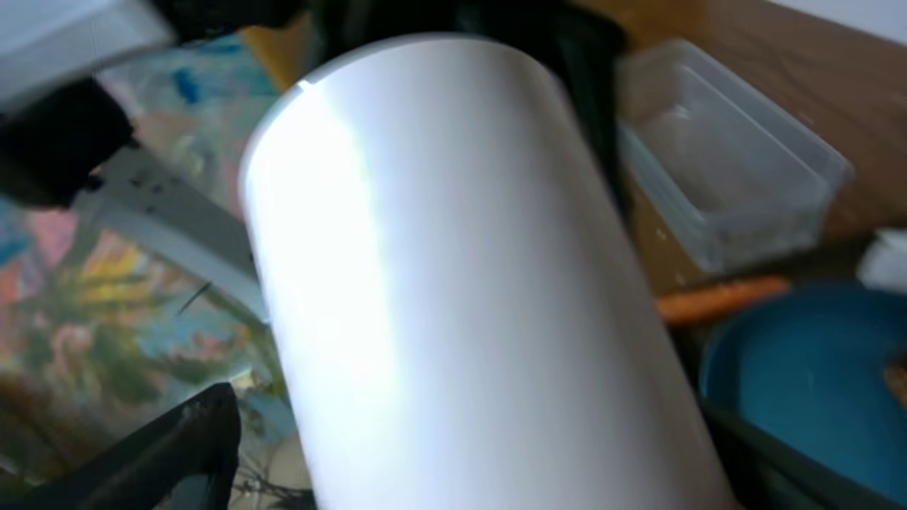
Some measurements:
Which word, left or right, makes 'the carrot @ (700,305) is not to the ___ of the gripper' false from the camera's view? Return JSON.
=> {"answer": "right"}
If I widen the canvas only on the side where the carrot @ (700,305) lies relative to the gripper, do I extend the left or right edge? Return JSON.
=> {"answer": "right"}
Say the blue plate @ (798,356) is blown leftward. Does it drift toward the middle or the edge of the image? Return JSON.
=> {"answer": "the middle"}
